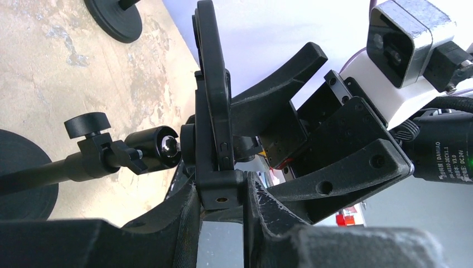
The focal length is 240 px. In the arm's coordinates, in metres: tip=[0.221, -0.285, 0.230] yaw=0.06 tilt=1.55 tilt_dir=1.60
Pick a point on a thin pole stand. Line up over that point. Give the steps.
Thin pole stand: pixel (115, 14)
Going straight down, the gripper lands at: (21, 231)
Error right in the picture ~ -0.053 m, ignoring height (the point only appears right of the landing spot because of the viewpoint)
Error up in the picture ~ 0.338 m
Picture right, in the arm's axes = (cos(yaw), sin(yaw)) = (cos(0.06), sin(0.06)) = (0.998, 0.060)
Picture up, in the arm's axes = (-sin(yaw), cos(yaw)) = (-0.060, 0.998)
Move = error right * picture right + error up * picture up = -0.053 * (0.998, 0.060) + 0.338 * (-0.060, 0.998) = (-0.073, 0.334) m
New position = tip + move = (0.221, -0.285) + (-0.073, 0.334) = (0.148, 0.049) m
Length of the move = sqrt((-0.073)**2 + 0.334**2) = 0.342 m
Lined up already (within 0.02 m)? 0.342 >= 0.02, so no
